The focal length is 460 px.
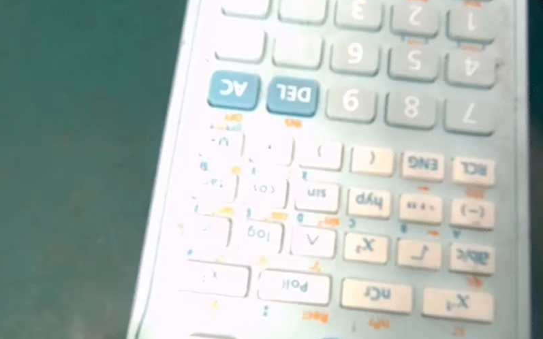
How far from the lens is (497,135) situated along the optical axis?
3.49 inches

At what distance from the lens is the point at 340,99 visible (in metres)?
0.091

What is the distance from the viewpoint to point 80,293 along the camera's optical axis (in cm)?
10.9

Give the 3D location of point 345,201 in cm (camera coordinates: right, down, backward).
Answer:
(1.4, 0.6, -8.6)

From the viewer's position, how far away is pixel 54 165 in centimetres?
11.8

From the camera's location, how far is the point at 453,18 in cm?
9.5

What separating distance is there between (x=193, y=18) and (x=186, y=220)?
0.041 metres

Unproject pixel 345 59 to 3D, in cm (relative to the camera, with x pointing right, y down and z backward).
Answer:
(1.6, -2.1, -9.4)

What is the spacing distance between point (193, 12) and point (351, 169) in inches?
1.82

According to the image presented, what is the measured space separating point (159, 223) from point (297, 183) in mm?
27

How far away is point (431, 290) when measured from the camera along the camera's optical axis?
0.080 metres

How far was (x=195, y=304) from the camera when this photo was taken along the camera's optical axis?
3.23 inches

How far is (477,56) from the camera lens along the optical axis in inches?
3.67

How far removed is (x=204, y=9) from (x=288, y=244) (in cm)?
5.0

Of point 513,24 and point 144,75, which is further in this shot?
point 144,75

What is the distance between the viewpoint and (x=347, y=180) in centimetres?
8.7

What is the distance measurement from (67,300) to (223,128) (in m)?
0.055

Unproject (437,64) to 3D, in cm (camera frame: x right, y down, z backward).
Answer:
(3.5, -2.0, -9.3)

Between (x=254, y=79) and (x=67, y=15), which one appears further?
(x=67, y=15)

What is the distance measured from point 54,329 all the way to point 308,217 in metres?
0.066
